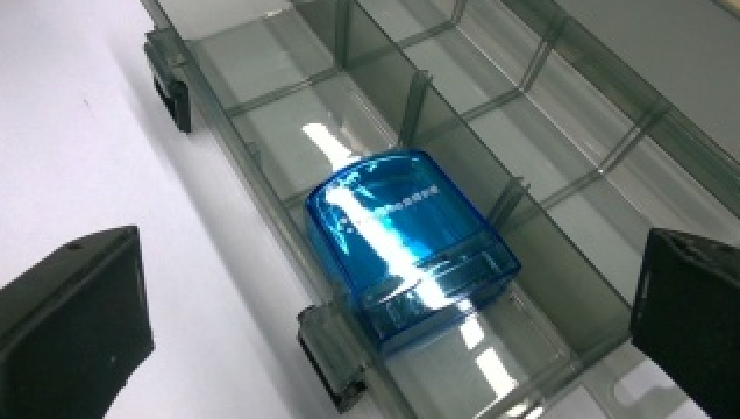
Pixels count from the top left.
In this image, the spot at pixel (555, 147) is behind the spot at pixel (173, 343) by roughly 5.3 centimetres.
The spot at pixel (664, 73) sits 23.7 centimetres from the camera.
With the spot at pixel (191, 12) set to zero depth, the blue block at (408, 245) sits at -5.2 centimetres.
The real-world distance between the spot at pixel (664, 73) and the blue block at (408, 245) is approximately 16.5 centimetres.
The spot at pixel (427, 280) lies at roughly 15.0 centimetres from the camera.
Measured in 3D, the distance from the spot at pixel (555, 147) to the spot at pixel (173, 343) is 16.2 centimetres.
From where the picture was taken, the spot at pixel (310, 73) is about 21.7 centimetres away.
